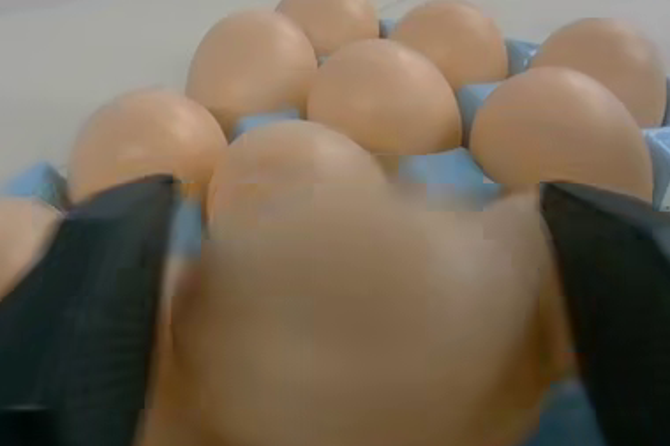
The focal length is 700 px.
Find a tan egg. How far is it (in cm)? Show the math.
Position in the image: (609, 50)
Endpoints: (555, 32), (666, 91)
Size in pixels = sqrt((666 - 555)^2 + (91 - 32)^2) = 126 px
Physical size: about 3.7 cm
Depth = focal length * physical size / size in pixels = 700 * 3.7 / 126 = 20.6 cm
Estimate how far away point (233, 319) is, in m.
0.086
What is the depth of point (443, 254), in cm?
8.5
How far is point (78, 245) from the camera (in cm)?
7.5
